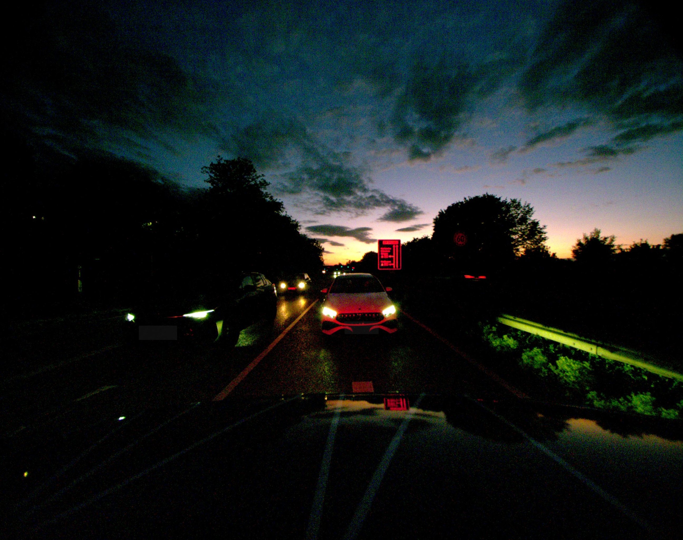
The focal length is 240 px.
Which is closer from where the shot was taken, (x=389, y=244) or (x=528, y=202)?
(x=389, y=244)

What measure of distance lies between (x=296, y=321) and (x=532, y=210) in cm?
3409

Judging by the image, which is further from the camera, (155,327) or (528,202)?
(528,202)

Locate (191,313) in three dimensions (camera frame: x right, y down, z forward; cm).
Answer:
(-284, 77, 450)

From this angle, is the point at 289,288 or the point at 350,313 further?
the point at 289,288

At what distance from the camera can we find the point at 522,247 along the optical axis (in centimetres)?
2895

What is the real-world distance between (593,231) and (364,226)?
27709 mm

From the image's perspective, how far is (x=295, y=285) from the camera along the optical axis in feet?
53.9

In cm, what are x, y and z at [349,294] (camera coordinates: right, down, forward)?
(21, 70, 771)

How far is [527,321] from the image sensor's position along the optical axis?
4.52 meters

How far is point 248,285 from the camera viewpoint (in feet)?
21.1

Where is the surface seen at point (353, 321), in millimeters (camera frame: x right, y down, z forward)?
(225, 996, 4944)

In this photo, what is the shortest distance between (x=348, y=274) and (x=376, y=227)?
35.9 metres

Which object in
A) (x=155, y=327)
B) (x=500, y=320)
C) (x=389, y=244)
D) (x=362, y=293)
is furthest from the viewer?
(x=389, y=244)

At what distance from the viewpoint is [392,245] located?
26.2 metres

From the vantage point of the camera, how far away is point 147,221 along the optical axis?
138 feet

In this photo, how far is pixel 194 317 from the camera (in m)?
4.30

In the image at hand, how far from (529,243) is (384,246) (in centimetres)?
1667

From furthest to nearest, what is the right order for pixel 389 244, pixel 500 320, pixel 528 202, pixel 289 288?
pixel 528 202, pixel 389 244, pixel 289 288, pixel 500 320

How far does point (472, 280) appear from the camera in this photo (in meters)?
22.2

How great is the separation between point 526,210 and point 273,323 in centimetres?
3338

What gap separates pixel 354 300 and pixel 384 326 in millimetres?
1141

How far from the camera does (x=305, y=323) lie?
7.78 m
